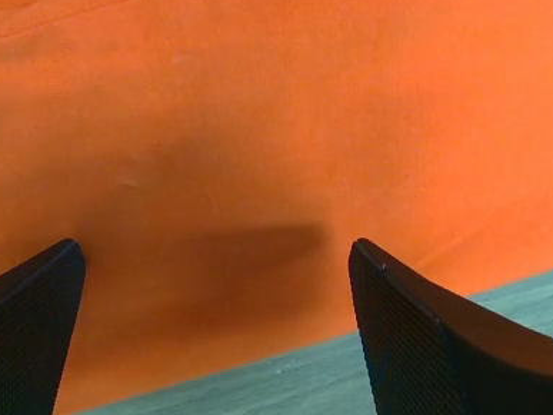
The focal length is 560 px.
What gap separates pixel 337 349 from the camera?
7.21 inches

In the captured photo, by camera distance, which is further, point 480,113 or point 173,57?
point 480,113

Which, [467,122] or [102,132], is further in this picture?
[467,122]

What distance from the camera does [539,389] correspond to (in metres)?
0.060

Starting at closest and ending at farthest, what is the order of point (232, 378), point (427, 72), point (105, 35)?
point (105, 35), point (427, 72), point (232, 378)

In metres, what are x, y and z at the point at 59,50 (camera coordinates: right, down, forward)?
(-0.052, -0.037, 0.128)

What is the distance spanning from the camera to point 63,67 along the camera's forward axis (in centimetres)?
13.0

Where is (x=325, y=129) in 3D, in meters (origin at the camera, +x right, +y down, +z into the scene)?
(0.013, -0.021, 0.152)

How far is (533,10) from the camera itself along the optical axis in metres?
0.156

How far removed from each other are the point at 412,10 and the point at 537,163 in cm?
6.3

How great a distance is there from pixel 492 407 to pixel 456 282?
0.115 m

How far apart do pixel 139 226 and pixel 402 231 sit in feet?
0.252

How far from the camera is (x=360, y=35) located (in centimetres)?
14.5

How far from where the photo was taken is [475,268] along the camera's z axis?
0.181 meters

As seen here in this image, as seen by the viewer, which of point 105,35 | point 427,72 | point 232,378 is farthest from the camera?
point 232,378

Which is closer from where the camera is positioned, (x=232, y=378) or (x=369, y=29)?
(x=369, y=29)

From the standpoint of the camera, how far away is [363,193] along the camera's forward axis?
0.162 meters

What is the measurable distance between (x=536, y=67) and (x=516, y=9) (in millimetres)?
18

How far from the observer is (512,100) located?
0.163 m

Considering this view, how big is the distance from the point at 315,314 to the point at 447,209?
5.1 cm

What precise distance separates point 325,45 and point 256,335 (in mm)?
87

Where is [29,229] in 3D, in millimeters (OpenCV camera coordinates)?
(-65, 6, 142)

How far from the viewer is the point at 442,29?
0.493 feet
